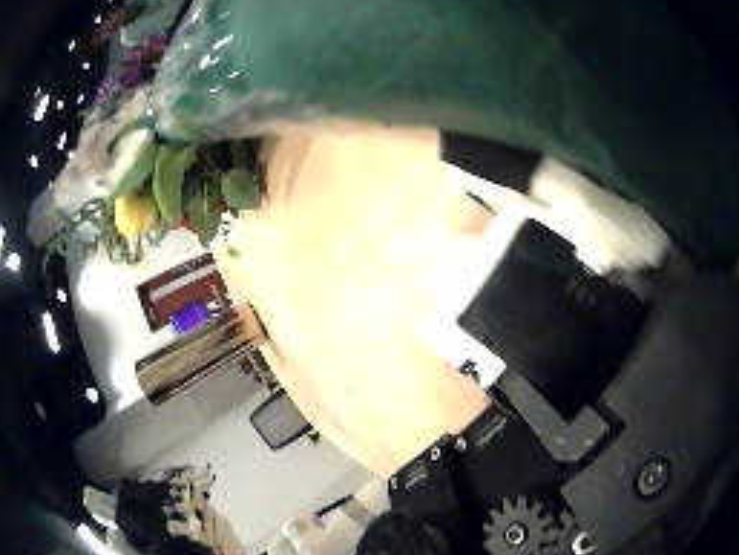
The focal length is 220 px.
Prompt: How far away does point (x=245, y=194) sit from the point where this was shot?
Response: The camera is 15.4 cm from point (x=245, y=194).

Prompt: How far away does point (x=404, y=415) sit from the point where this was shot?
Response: The camera is 15.9 cm from point (x=404, y=415).

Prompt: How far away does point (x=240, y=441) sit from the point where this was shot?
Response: The camera is 167.5 cm from point (x=240, y=441).

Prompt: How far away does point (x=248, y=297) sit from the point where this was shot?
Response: The camera is 42.9 cm from point (x=248, y=297).

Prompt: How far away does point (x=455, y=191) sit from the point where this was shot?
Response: The camera is 6.8 cm from point (x=455, y=191).

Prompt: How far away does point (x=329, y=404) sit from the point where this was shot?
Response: The camera is 31.9 cm from point (x=329, y=404).

